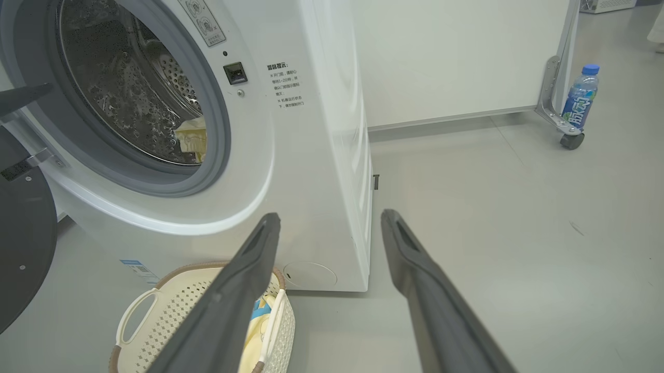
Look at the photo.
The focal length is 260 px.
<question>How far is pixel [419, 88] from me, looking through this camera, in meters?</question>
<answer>Around 0.839 m.</answer>
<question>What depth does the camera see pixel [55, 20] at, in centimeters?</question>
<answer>The camera is 33.7 cm from pixel [55, 20].</answer>
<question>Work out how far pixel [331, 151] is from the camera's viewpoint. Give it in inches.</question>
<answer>That's 12.5 in.</answer>
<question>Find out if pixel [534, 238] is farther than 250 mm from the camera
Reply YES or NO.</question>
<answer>YES</answer>
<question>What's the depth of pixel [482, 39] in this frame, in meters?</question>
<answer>It's about 0.741 m away.</answer>
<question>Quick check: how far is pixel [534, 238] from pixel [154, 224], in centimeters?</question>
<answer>approx 80.6 cm</answer>
